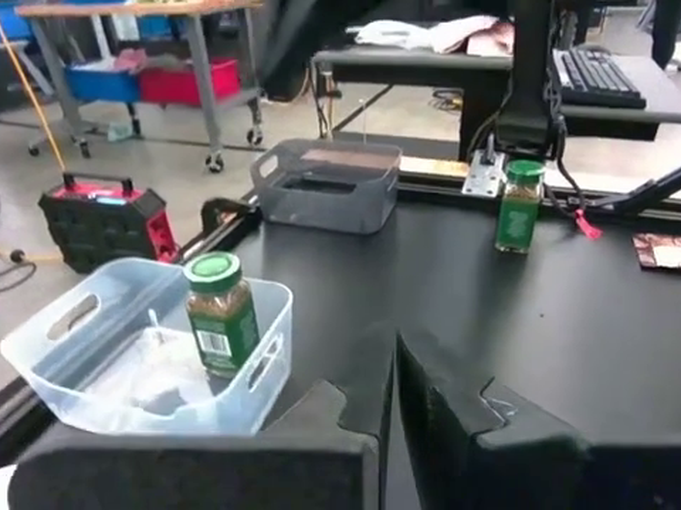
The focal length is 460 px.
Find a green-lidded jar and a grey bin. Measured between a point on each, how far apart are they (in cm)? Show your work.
Green-lidded jar: at (220, 303), depth ≈ 36.9 cm
Grey bin: at (308, 172), depth ≈ 76.0 cm
Difference across the image ≈ 18.3 cm
Depth difference = 76.0 - 36.9 = 39.1 cm
Total distance = √(difference across the image² + depth difference²) = √(18.3² + 39.1²) = 43.2 cm
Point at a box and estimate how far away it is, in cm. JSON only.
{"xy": [78, 353], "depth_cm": 40.8}
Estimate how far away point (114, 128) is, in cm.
370.6
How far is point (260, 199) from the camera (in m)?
0.65
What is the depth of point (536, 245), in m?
0.59
